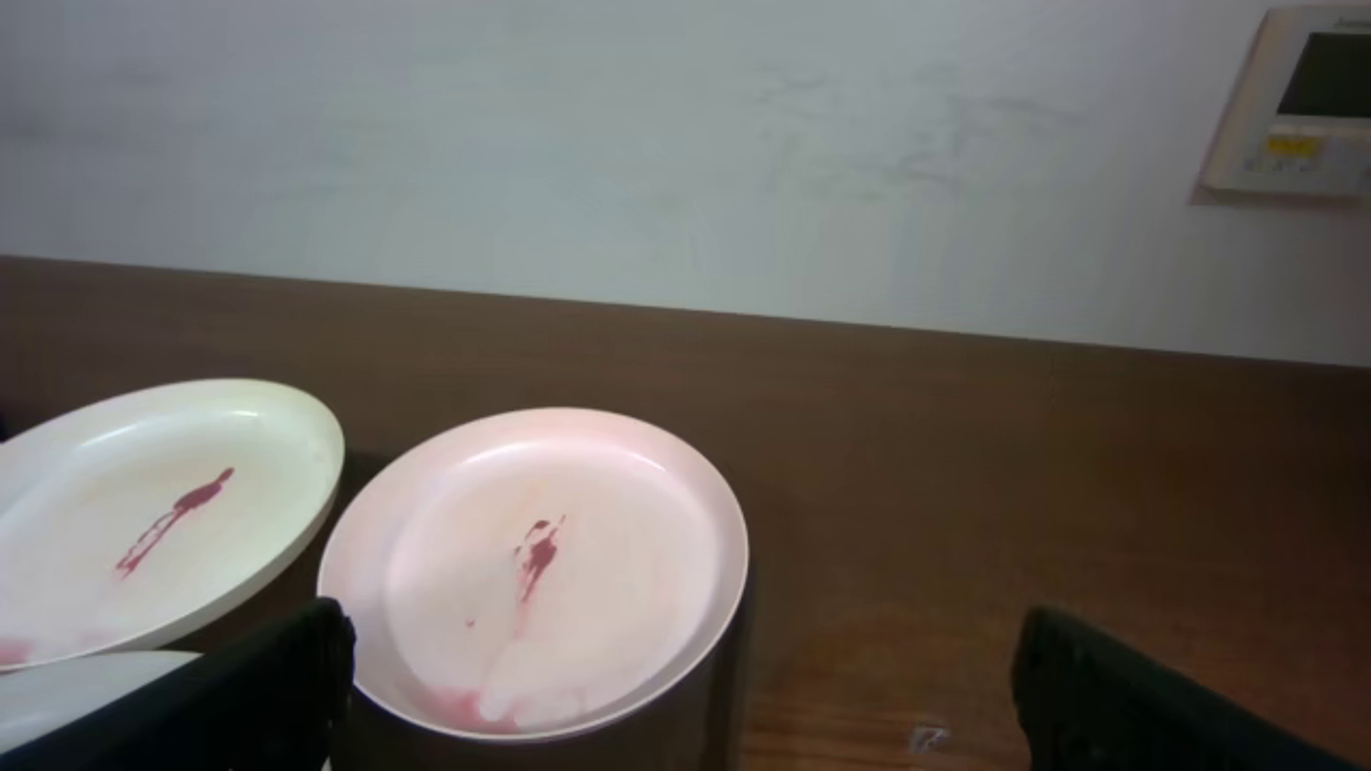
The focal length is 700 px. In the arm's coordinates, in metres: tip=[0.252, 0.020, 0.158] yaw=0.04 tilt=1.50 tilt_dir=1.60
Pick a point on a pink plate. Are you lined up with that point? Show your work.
Pink plate: pixel (536, 568)
Spot straight below the gripper: below the image
Error right in the image ≈ -0.061 m
Error up in the image ≈ 0.176 m
Image right, in the arm's axes = (cos(yaw), sin(yaw)) = (cos(0.04), sin(0.04)) = (0.999, 0.040)
Image up, in the arm's axes = (-sin(yaw), cos(yaw)) = (-0.040, 0.999)
Move = error right × image right + error up × image up = -0.061 × (0.999, 0.040) + 0.176 × (-0.040, 0.999) = (-0.068, 0.173) m
Target = tip + move = (0.252, 0.020) + (-0.068, 0.173) = (0.184, 0.193) m
Distance to move = √((-0.068)² + 0.173²) = 0.186 m
Lined up (within 0.02 m)? 0.186 ≥ 0.02, so no
